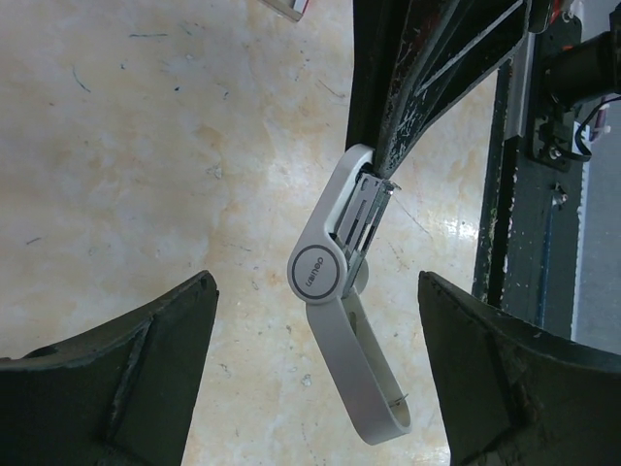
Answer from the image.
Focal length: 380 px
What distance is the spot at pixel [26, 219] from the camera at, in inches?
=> Around 8.7 inches.
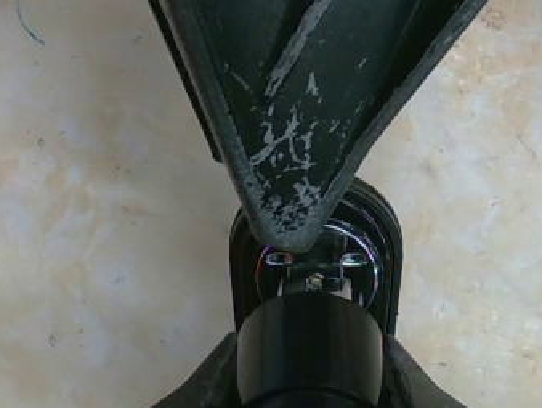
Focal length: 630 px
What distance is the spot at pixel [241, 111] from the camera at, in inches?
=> Around 4.3 inches.
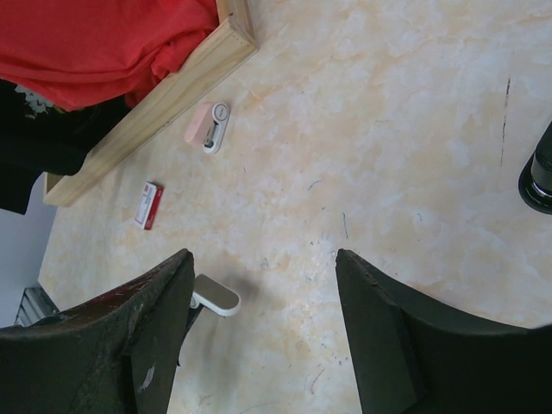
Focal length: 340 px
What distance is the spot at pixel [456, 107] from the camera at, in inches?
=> Around 10.5 inches.
